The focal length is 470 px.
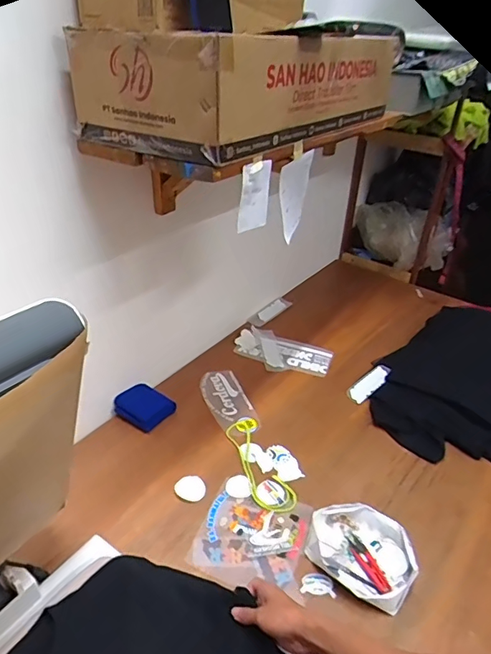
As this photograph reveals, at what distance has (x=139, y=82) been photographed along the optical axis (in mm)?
647

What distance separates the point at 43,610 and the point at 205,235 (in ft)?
3.467

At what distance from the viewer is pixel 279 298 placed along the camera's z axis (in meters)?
1.617

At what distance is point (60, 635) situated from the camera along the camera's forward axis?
0.636 meters

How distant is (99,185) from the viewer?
107.6 centimetres

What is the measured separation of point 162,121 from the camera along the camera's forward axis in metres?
0.655

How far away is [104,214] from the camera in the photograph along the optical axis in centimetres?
110.0

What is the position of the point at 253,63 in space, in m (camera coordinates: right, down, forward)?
(0.011, -0.347, 0.619)

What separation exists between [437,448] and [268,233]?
2.586 ft

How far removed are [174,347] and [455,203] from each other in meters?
1.123

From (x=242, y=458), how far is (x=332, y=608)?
0.342 m

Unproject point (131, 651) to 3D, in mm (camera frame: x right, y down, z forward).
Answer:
(-153, 437, 632)

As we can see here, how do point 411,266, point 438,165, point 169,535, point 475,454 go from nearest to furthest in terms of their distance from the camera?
1. point 169,535
2. point 475,454
3. point 438,165
4. point 411,266

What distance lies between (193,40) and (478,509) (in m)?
1.016

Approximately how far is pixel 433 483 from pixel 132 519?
0.645 m

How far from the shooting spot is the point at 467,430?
3.760ft

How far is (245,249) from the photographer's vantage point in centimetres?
151.2

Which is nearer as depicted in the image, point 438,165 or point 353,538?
point 353,538

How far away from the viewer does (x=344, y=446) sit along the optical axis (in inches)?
45.90

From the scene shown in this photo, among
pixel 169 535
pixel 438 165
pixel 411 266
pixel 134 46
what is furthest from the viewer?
pixel 411 266

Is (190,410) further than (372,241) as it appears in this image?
No

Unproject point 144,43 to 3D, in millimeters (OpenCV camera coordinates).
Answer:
(-131, -369, 612)

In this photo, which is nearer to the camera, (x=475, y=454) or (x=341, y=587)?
(x=341, y=587)
